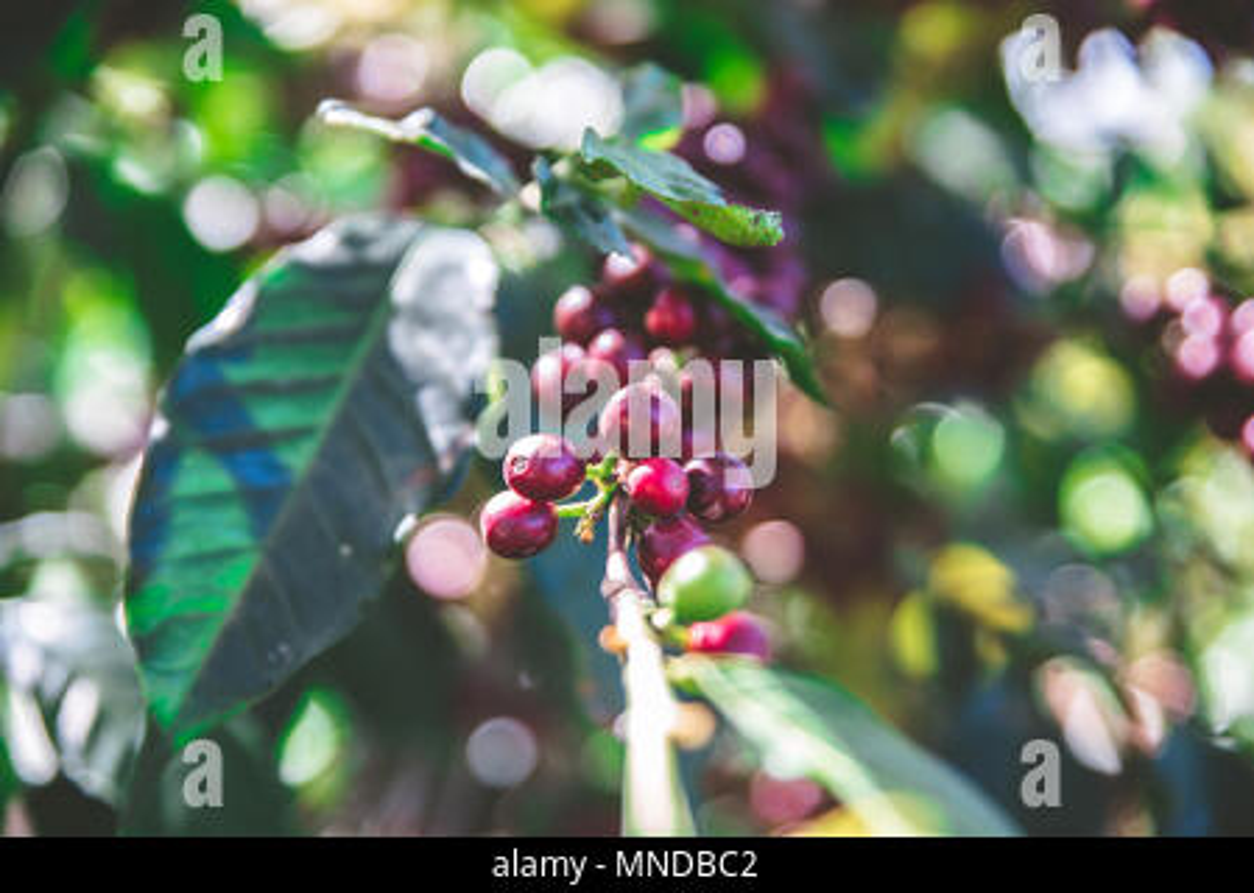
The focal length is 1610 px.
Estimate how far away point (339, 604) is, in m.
0.278
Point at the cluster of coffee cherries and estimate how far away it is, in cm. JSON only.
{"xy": [638, 447], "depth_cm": 26.7}
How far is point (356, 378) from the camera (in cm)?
30.5
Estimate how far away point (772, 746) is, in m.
0.232
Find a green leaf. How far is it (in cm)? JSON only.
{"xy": [300, 459], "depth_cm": 29.5}
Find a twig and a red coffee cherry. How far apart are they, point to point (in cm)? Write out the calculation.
Twig: at (643, 704), depth: about 23.0 cm
Red coffee cherry: at (730, 637), depth: about 26.6 cm
Offset across the image: about 1.6 cm
Depth offset = 26.6 - 23.0 = 3.6 cm
Distance = sqrt(offset across the image^2 + depth offset^2) = sqrt(1.6^2 + 3.6^2) = 3.9 cm
